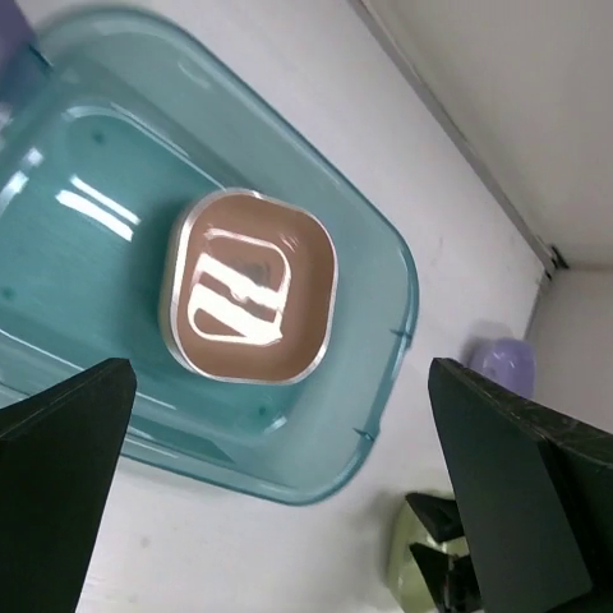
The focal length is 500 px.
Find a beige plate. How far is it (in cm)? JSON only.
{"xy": [250, 275], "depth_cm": 40.7}
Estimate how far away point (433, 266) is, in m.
0.615
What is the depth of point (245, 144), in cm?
38.6
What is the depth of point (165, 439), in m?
0.338
